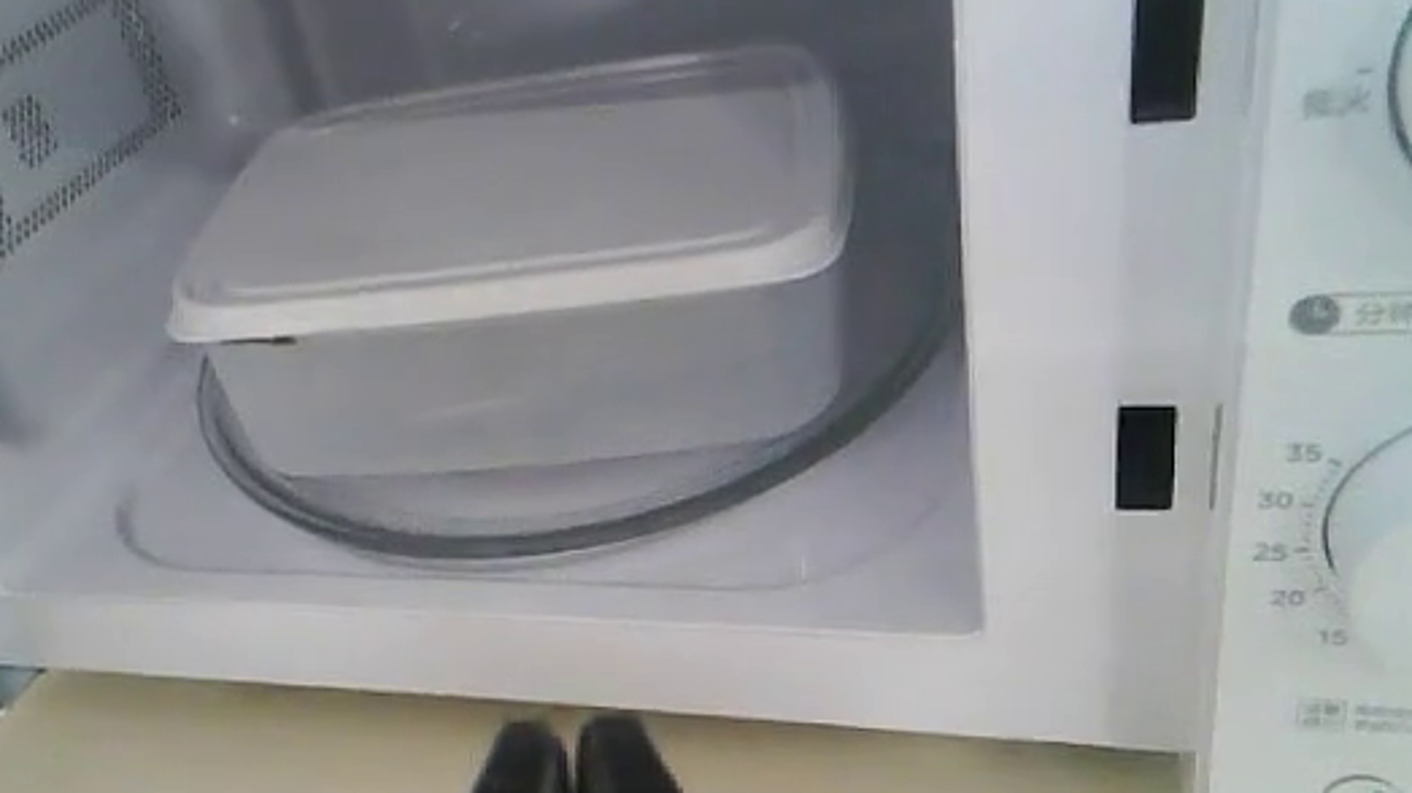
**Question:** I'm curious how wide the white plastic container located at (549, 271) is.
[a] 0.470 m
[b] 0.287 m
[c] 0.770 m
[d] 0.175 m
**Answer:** [d]

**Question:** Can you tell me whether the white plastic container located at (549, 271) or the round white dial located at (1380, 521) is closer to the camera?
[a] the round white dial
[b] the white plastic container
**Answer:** [a]

